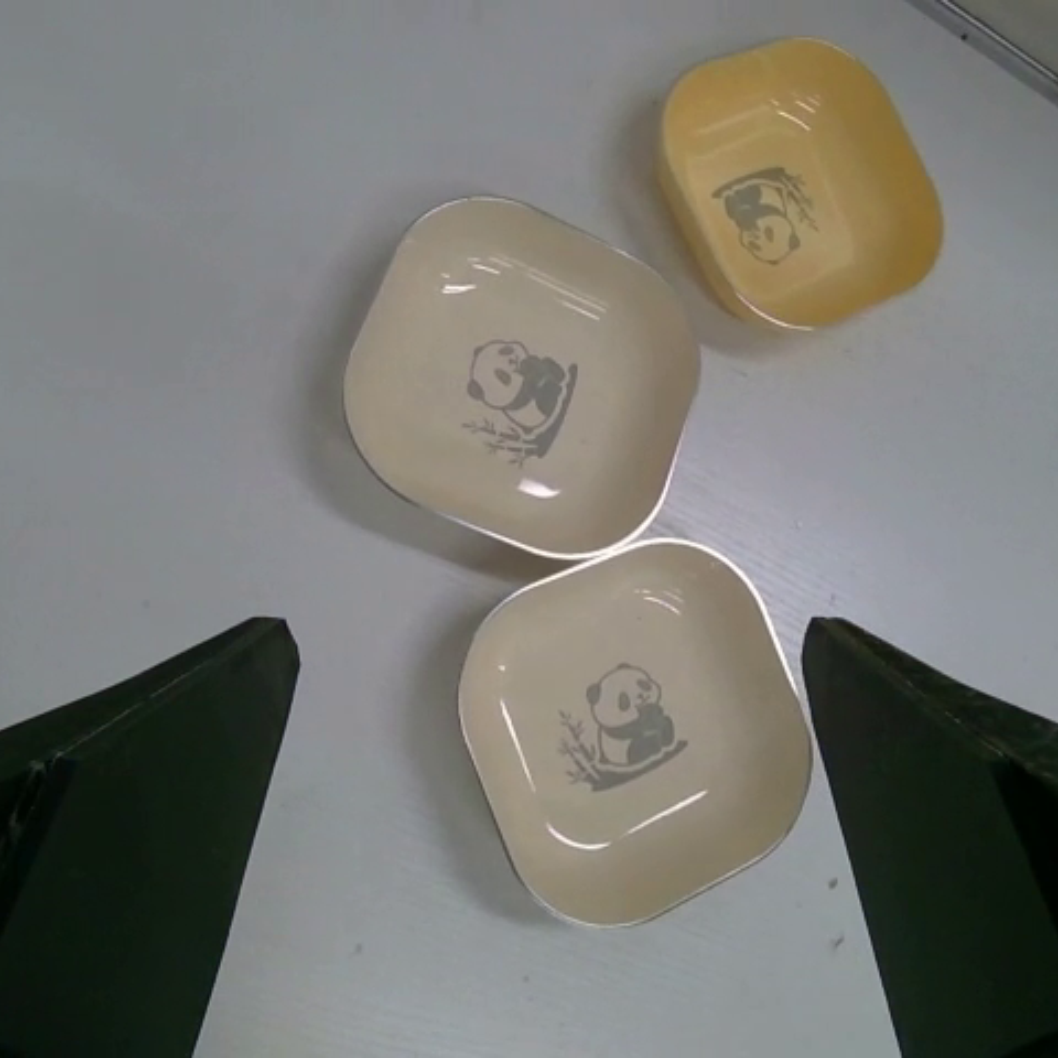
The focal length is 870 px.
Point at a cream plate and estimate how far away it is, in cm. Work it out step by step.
Location: (633, 726)
Edges: (576, 569), (697, 891)
Apparent size = √((697 - 576)² + (891 - 569)²) = 344 px
Physical size ≈ 14.8 cm
Depth = focal length × physical size / apparent size = 870 × 14.8 / 344 = 37.4 cm
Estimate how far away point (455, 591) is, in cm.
36.8
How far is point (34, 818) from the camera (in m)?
0.080
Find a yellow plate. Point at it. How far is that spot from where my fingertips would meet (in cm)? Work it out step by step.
Where the fingertips would meet: pixel (545, 635), depth ≈ 14.9 cm
Yellow plate: pixel (801, 192), depth ≈ 45.4 cm
Forward = object depth - fingertip depth = 45.4 - 14.9 = 30.5 cm
Right of the fingertips ≈ 12.3 cm
Down from the fingertips ≈ -20.0 cm
Straight-line distance = √(forward² + right² + down²) = √(30.5² + 12.3² + (-20.0)²) = 38.5 cm
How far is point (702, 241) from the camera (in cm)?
40.8
